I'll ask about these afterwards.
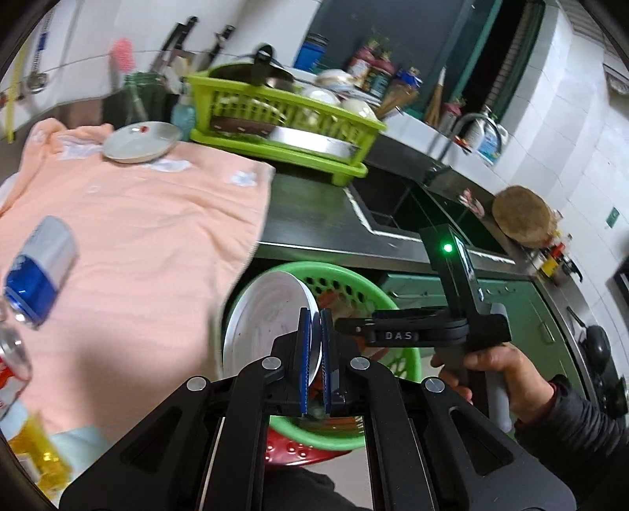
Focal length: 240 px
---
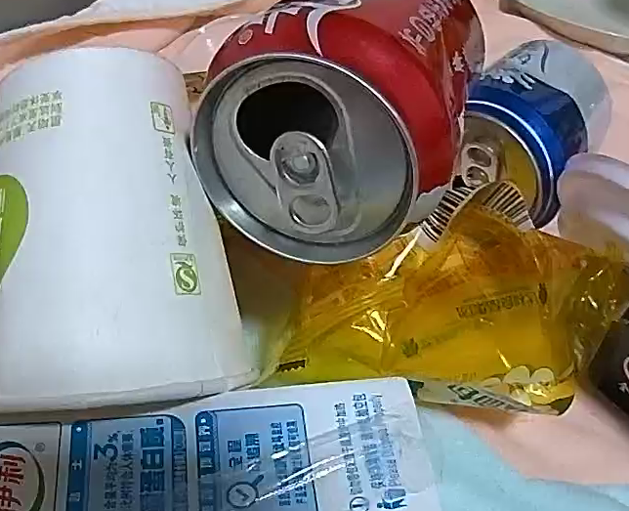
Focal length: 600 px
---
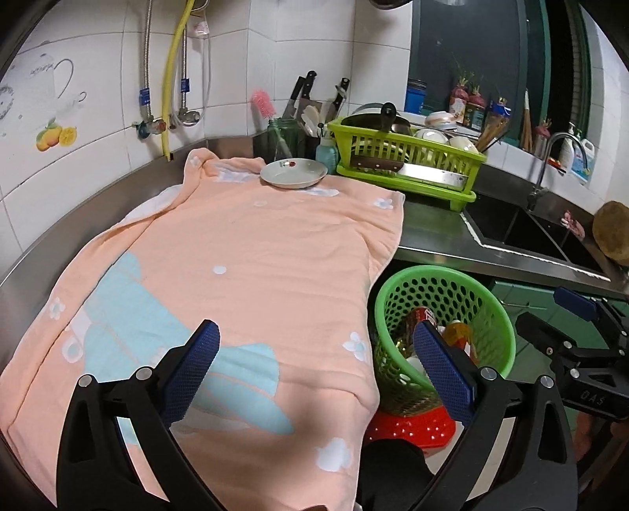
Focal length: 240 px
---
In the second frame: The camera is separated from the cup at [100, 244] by 12.0 cm.
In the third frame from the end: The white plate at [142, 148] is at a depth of 36.6 cm.
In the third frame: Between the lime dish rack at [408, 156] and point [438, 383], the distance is 56.9 cm.
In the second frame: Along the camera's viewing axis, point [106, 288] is 11.9 cm out.
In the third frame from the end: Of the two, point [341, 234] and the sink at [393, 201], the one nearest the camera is point [341, 234].
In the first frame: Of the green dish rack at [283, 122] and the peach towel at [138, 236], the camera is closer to the peach towel.
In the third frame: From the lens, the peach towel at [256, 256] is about 38.2 cm away.
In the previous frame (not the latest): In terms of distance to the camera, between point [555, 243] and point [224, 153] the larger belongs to point [555, 243].
